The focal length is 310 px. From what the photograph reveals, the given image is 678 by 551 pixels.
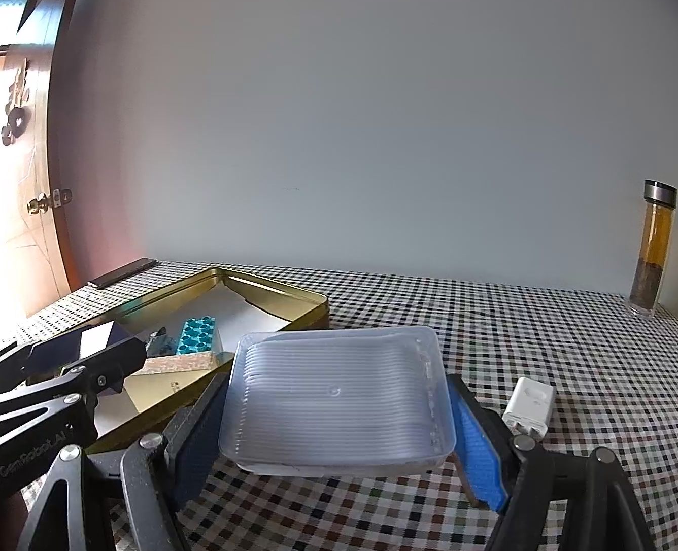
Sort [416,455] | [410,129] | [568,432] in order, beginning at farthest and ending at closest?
[410,129] > [568,432] > [416,455]

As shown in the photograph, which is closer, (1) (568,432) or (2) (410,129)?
(1) (568,432)

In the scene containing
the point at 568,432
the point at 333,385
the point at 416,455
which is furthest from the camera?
the point at 568,432

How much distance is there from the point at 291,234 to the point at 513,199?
38.0cm

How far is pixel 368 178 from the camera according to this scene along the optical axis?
0.48 meters

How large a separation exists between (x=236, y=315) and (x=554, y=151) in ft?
1.69

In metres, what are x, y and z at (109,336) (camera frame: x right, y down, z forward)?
(-0.127, 0.031, 0.139)

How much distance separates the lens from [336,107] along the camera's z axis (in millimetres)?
457

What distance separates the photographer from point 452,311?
0.38m

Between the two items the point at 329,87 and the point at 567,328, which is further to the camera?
the point at 329,87

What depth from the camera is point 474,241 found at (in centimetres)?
46.2

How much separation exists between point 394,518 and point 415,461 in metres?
0.10

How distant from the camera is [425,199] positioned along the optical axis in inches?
18.34

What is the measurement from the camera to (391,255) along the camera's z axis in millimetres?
511

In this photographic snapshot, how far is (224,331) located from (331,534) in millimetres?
245

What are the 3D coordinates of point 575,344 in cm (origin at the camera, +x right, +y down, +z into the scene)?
(28.0, 7.6, 28.8)

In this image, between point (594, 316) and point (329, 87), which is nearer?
point (594, 316)

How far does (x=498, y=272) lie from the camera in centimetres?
46.5

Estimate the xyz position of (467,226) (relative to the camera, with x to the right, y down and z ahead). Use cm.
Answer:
(19.9, -7.9, 45.8)

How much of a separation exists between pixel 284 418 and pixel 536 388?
0.690 ft

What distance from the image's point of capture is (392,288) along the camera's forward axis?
1.496 feet

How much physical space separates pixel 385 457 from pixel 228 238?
581mm

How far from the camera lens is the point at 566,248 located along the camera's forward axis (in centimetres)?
41.5
